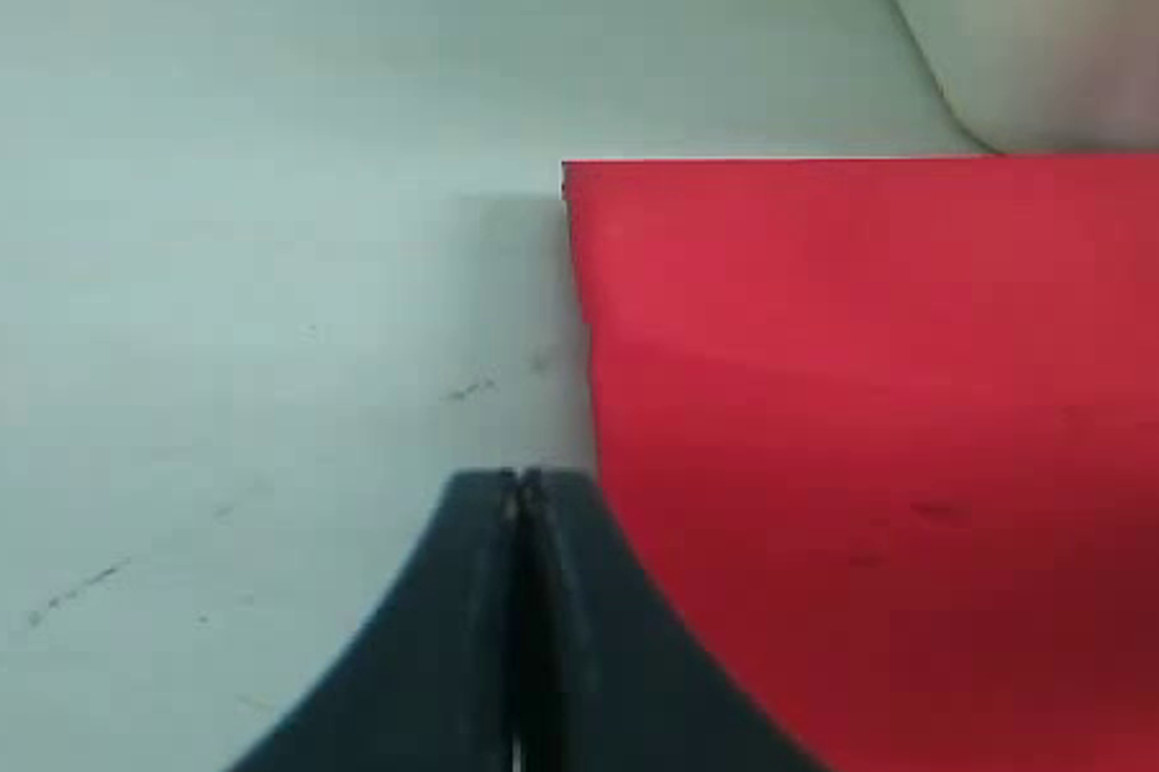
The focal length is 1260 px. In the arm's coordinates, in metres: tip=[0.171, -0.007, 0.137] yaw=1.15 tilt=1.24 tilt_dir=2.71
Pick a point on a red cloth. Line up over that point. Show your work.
Red cloth: pixel (944, 468)
Spot straight below the gripper: below the image
Error right in the image ≈ 0.119 m
Error up in the image ≈ 0.154 m
Image right, in the arm's axes = (cos(yaw), sin(yaw)) = (cos(1.15), sin(1.15)) = (0.408, 0.913)
Image up, in the arm's axes = (-sin(yaw), cos(yaw)) = (-0.913, 0.408)
Move = error right × image right + error up × image up = 0.119 × (0.408, 0.913) + 0.154 × (-0.913, 0.408) = (-0.092, 0.171) m
Target = tip + move = (0.171, -0.007) + (-0.092, 0.171) = (0.079, 0.164) m
Distance to move = √((-0.092)² + 0.171²) = 0.194 m
Lined up before moving (within 0.02 m)? 0.194 ≥ 0.02, so no
